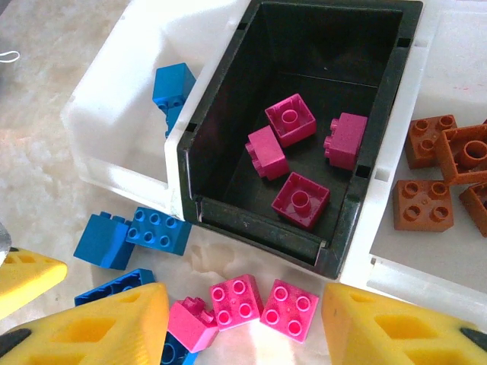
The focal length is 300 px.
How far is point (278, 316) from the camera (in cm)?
19.8
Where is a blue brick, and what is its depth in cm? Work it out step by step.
Position in the image: (141, 277)
Edges: (75, 297), (152, 273)
Apparent size = √((152 − 75)² + (297 − 273)²) = 81 px
Real size ≈ 6.1 cm
Depth = focal length × real size ÷ apparent size = 300 × 6.1 ÷ 81 = 22.6 cm
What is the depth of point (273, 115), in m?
0.26
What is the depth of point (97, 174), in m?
0.27
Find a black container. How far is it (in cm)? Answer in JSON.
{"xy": [333, 52], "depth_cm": 24.2}
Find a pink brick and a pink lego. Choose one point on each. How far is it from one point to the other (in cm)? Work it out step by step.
Pink brick: at (236, 296), depth ≈ 21.2 cm
Pink lego: at (293, 122), depth ≈ 24.3 cm
Gap across the image ≈ 13.8 cm
Depth gap = 24.3 − 21.2 = 3.1 cm
Straight-line distance = √(gap across the image² + depth gap²) = √(13.8² + 3.1²) = 14.1 cm
